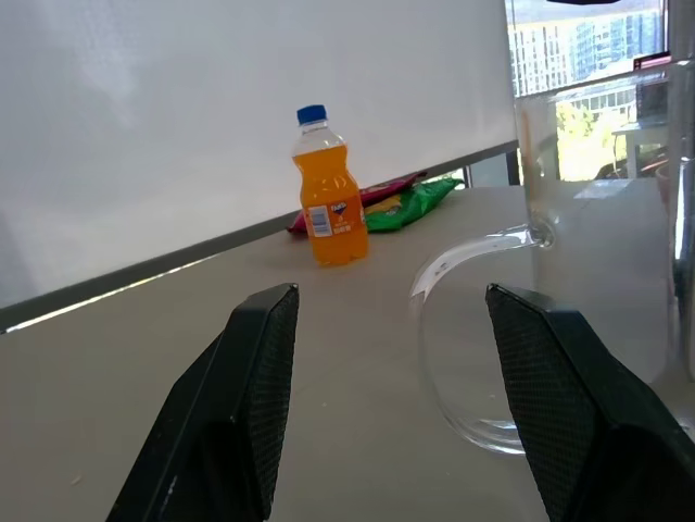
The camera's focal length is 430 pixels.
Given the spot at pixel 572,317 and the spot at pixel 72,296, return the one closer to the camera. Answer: the spot at pixel 572,317
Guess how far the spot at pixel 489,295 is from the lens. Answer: 10.5 cm
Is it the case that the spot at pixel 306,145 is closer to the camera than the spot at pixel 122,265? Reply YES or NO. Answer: YES
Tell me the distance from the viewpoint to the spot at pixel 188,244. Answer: 72.8 cm
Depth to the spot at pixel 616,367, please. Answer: 6.4 cm
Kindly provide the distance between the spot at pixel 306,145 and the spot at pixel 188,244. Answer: 38.8 cm
